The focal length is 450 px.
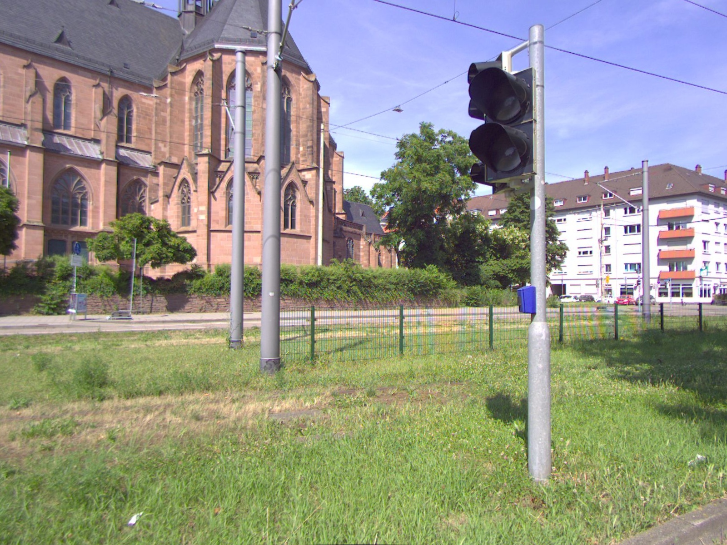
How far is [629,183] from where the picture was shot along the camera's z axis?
72228 millimetres

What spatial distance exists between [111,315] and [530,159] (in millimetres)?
23976

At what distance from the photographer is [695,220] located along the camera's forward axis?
211 feet

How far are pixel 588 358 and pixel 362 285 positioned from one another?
2505cm

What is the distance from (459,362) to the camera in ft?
28.3

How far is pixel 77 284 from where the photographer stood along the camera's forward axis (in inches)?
965

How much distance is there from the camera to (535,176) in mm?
3358

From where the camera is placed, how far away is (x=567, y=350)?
10.5m

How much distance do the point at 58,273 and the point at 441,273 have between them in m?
28.3

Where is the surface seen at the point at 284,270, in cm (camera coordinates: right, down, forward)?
(-540, -14, 3061)

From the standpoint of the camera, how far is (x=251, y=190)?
117ft

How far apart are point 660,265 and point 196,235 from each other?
64926mm

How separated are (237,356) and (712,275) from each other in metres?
78.8

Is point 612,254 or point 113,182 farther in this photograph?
point 612,254

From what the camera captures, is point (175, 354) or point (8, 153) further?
point (8, 153)

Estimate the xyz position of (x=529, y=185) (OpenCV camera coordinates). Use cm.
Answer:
(125, -63, 337)

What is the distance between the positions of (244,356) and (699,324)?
635 inches

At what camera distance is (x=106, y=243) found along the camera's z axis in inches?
965

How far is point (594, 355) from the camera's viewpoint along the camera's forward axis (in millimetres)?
9749

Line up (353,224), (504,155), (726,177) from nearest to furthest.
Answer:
(504,155), (353,224), (726,177)

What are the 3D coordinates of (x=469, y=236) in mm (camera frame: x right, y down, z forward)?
(11537, -3739, 48972)

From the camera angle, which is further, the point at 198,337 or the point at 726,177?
the point at 726,177

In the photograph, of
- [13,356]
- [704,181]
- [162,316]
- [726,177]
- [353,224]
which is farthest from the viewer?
[726,177]
